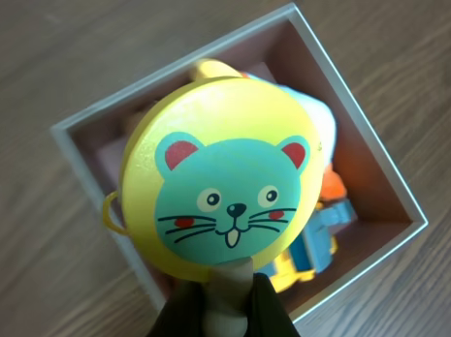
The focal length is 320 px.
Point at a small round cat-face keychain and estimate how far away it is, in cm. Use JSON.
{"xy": [217, 193], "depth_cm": 7.3}
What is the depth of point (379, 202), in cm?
26.2
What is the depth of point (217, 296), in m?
0.078
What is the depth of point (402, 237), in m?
0.232
